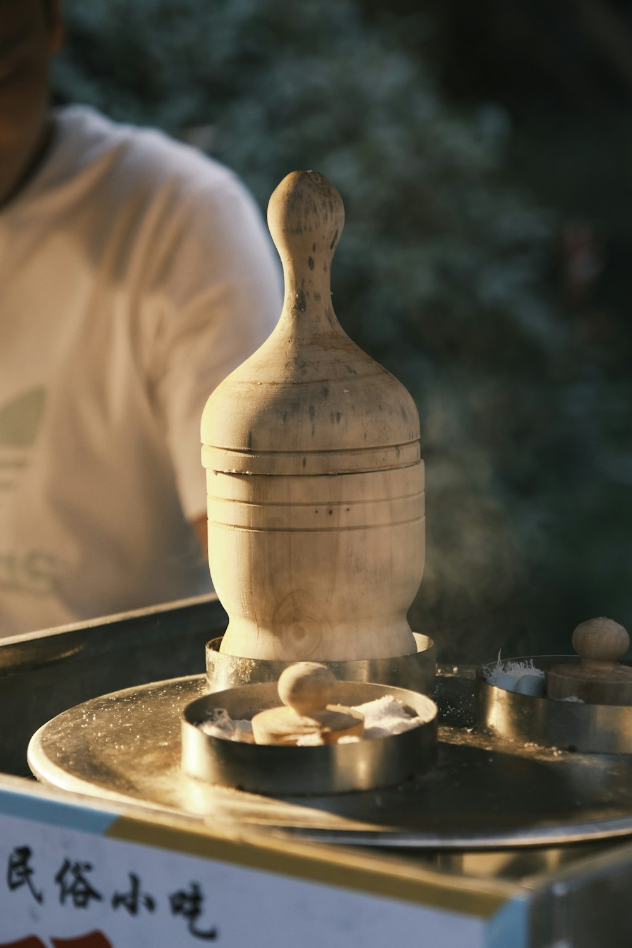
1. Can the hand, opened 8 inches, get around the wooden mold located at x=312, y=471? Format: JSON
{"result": true}
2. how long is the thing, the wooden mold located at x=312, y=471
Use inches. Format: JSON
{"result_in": 9.0}
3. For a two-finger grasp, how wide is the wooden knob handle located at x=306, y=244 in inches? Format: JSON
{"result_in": 1.2}
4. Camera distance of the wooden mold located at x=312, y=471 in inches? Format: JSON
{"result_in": 34.1}
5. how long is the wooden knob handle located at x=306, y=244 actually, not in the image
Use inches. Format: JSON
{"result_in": 3.0}
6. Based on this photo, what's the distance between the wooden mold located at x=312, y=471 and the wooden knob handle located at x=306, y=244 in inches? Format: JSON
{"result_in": 4.6}
